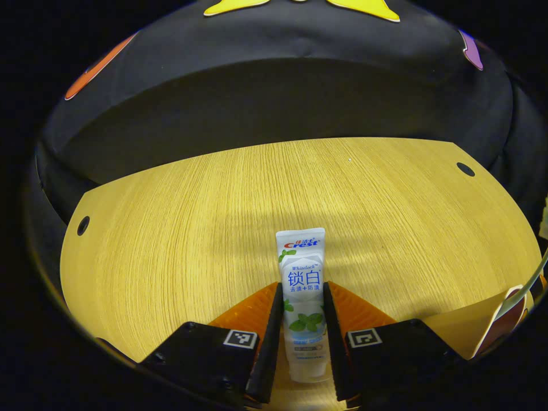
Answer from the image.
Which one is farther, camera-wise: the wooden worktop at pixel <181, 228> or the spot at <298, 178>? That's the spot at <298, 178>.
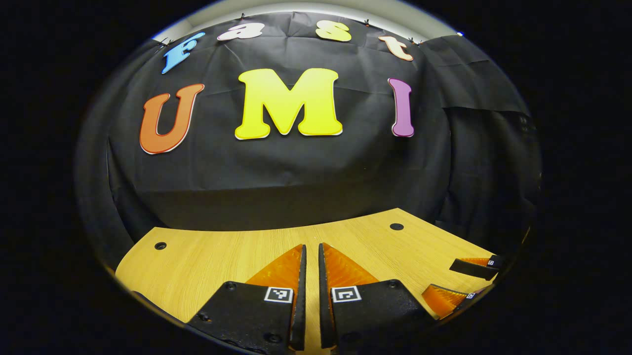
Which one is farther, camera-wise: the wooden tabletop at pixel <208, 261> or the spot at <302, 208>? That's the spot at <302, 208>.
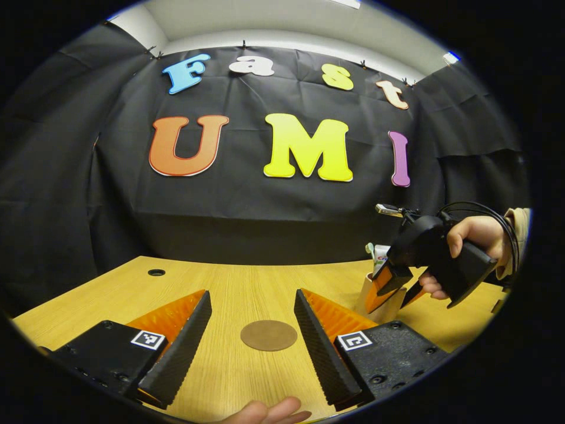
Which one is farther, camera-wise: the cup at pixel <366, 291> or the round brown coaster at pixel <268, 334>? That's the cup.
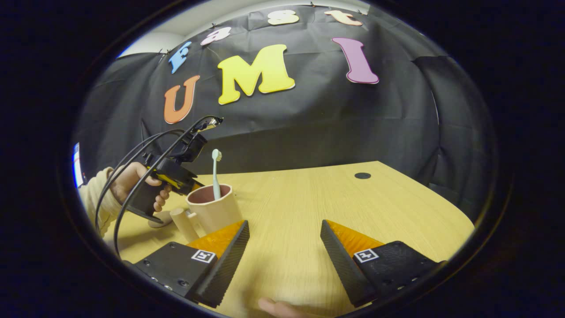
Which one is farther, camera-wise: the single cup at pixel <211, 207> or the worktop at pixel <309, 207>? That's the worktop.
